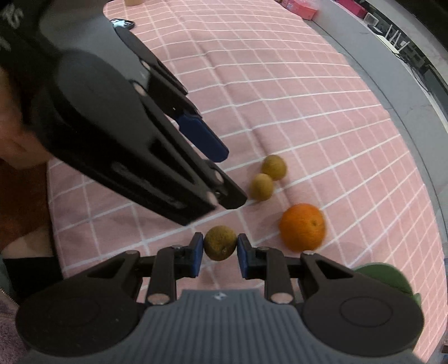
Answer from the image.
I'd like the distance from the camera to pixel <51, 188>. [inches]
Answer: around 7.0 in
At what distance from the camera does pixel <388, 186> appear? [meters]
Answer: around 0.247 m
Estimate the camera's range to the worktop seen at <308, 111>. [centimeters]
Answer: around 26.2 cm
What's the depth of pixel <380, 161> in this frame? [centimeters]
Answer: around 26.0 cm
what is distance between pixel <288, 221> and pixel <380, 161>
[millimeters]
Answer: around 222 mm
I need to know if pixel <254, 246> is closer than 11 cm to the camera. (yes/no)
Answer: no
